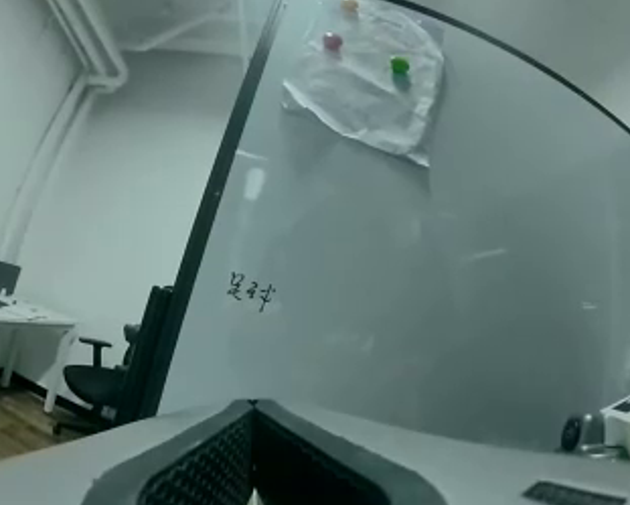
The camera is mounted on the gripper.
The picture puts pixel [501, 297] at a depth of 0.37 m.
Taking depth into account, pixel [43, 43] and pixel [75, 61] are 0.43 m apart.
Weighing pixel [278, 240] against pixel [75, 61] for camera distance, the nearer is pixel [278, 240].
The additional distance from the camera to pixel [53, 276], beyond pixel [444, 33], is 1.41 m.
